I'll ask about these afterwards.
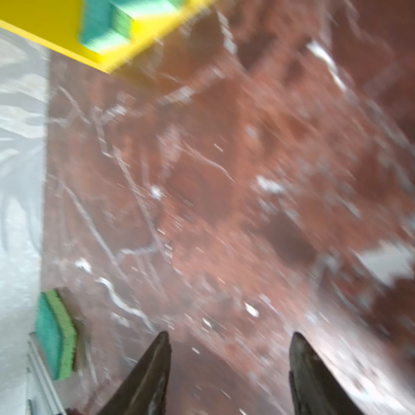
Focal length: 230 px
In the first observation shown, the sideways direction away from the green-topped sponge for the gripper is right.
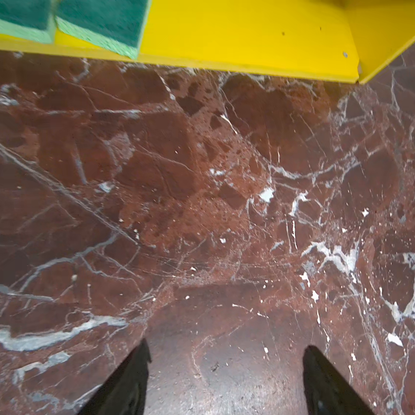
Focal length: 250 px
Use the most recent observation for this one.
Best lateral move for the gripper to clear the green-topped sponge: right.
